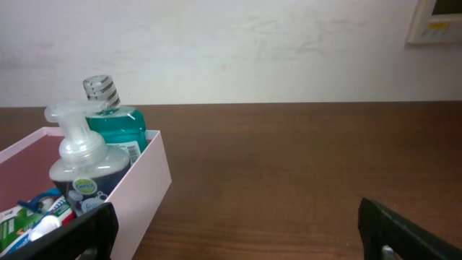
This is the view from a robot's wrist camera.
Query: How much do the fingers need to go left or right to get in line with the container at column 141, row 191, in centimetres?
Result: left by 10.5 cm
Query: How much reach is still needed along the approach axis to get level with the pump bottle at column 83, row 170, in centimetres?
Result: 13.2 cm
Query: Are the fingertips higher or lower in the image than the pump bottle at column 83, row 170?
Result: lower
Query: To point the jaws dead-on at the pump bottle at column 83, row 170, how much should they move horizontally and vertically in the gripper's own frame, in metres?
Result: left by 0.154 m, then down by 0.070 m
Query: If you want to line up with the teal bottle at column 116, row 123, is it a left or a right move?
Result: left
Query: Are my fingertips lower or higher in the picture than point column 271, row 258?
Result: higher
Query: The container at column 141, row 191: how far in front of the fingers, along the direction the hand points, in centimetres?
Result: 14.9 cm
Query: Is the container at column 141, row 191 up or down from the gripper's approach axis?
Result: down
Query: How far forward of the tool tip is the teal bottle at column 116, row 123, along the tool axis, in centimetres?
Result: 18.1 cm
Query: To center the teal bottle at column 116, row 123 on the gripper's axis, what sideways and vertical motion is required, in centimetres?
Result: left by 13.4 cm, then down by 3.7 cm
